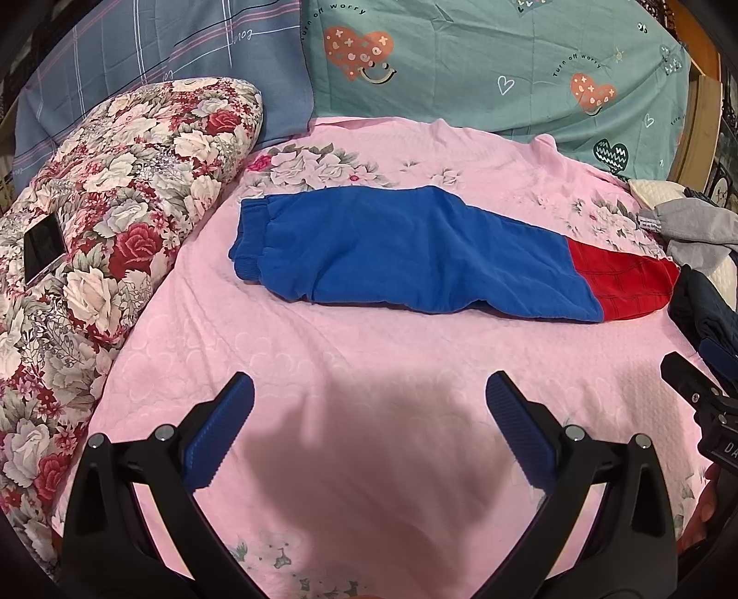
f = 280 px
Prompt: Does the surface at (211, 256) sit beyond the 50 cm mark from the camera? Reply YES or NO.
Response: NO

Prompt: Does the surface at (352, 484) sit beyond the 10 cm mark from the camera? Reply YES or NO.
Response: YES

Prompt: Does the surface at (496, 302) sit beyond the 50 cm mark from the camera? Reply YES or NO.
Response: NO

